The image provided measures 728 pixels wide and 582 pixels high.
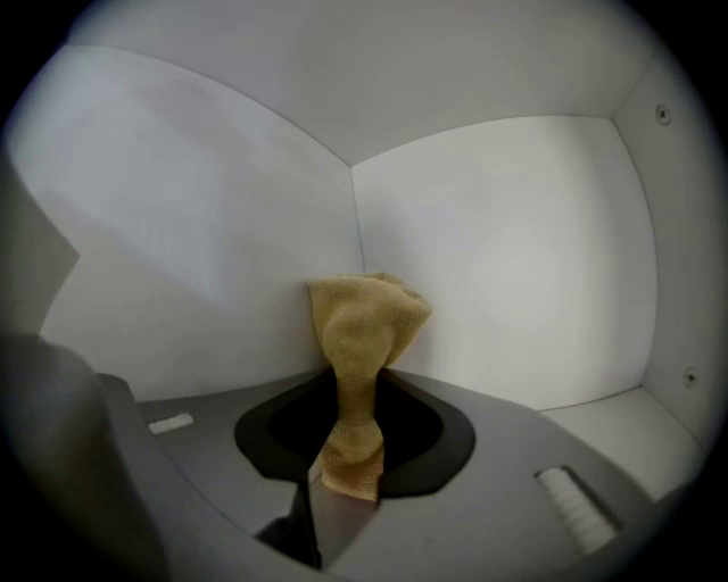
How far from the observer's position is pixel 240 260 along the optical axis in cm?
7.4

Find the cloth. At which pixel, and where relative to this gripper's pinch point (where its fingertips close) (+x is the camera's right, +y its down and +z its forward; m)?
[364, 330], offset (0.008, -0.029, -0.013)

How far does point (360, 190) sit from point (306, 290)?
11.2 centimetres

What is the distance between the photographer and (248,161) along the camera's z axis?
7.5cm

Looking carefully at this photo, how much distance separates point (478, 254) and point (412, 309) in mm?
73

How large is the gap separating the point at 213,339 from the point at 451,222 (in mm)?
165

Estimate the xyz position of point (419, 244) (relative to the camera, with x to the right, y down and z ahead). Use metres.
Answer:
(0.046, -0.035, 0.135)

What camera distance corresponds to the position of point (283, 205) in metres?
0.095

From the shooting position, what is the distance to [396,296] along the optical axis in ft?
0.307

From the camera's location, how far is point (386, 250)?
14.9cm

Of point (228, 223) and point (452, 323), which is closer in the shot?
point (228, 223)

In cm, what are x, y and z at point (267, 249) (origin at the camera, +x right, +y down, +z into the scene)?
(-5.2, -2.1, 8.6)

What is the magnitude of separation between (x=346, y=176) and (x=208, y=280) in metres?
0.148

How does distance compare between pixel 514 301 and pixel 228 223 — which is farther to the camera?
pixel 514 301

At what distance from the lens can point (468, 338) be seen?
12.0 cm

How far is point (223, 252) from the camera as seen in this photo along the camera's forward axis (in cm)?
6.7

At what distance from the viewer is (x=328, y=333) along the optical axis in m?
0.100

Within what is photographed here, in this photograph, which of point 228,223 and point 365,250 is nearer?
point 228,223
